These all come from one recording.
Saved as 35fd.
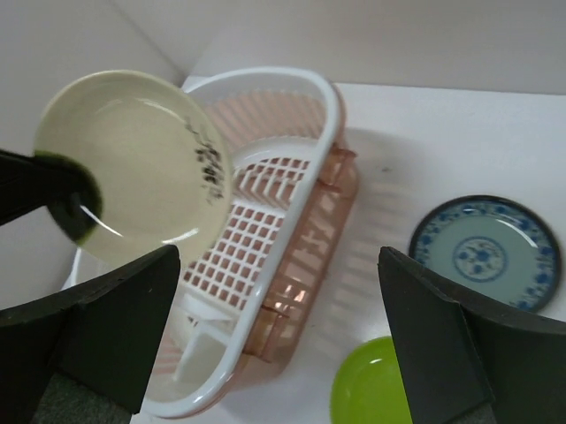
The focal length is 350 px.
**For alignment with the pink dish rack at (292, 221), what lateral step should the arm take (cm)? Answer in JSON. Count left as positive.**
{"left_cm": -0.6}

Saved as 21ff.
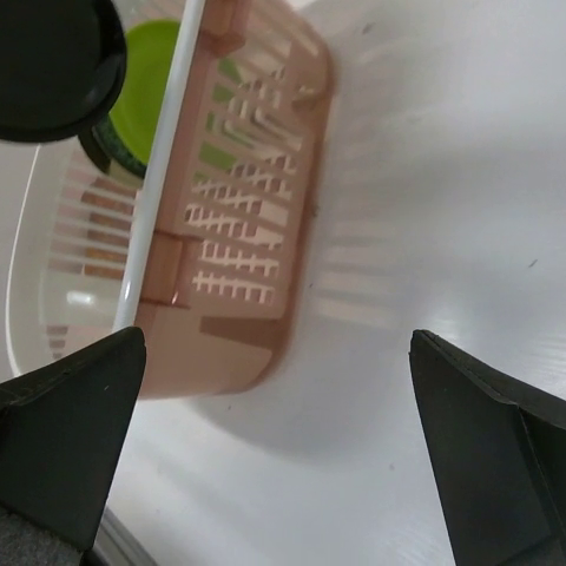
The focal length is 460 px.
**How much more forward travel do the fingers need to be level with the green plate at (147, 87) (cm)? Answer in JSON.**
{"value_cm": 32.4}

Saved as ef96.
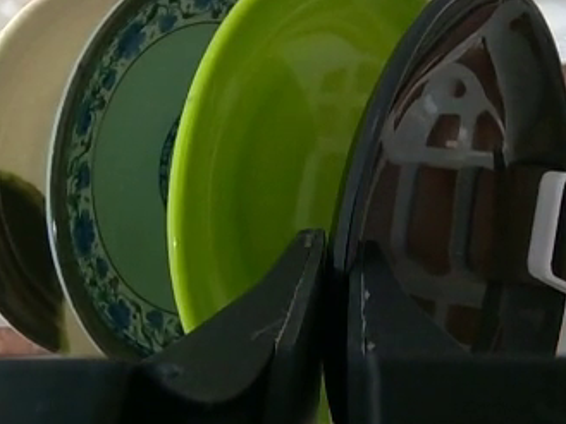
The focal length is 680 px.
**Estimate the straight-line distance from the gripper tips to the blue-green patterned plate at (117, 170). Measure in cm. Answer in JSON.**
{"value_cm": 8.7}

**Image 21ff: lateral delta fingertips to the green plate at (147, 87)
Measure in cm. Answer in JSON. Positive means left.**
{"left_cm": 13.0}

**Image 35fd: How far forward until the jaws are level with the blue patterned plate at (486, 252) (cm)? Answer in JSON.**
{"value_cm": 13.5}

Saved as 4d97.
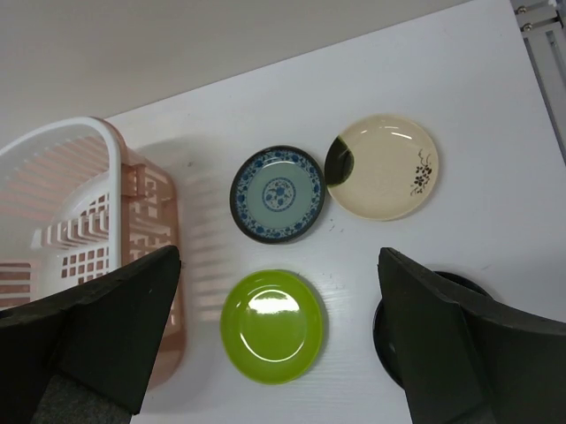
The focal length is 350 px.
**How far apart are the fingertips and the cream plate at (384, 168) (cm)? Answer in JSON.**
{"value_cm": 36.7}

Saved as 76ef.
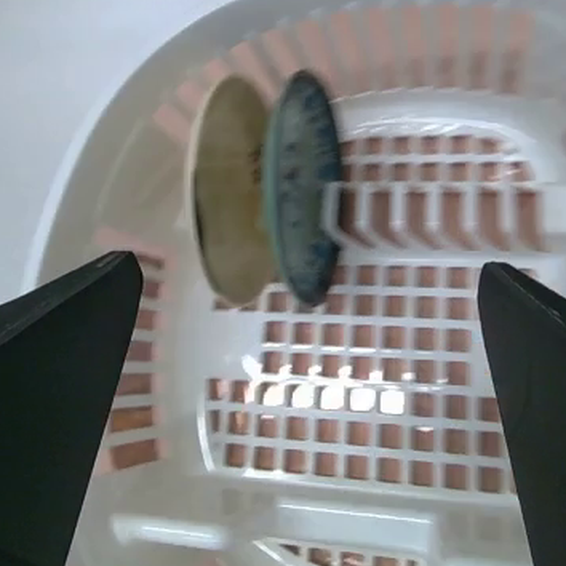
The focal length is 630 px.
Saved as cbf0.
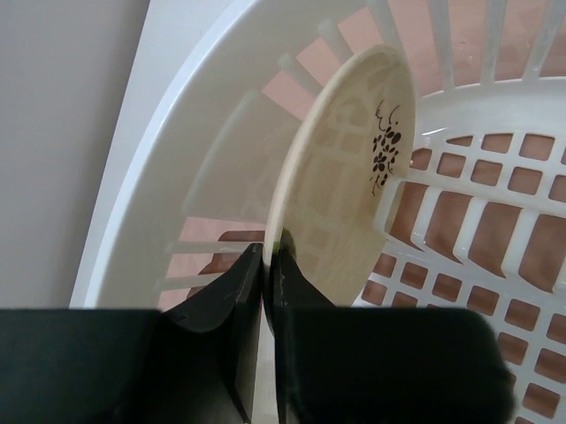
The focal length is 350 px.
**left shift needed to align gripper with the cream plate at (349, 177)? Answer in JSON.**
{"value": false}

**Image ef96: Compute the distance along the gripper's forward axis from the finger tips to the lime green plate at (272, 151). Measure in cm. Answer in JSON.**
{"value_cm": 4.0}

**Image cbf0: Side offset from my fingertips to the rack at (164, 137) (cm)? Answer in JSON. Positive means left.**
{"left_cm": 4.5}

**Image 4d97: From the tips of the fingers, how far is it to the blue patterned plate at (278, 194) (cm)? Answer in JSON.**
{"value_cm": 37.7}

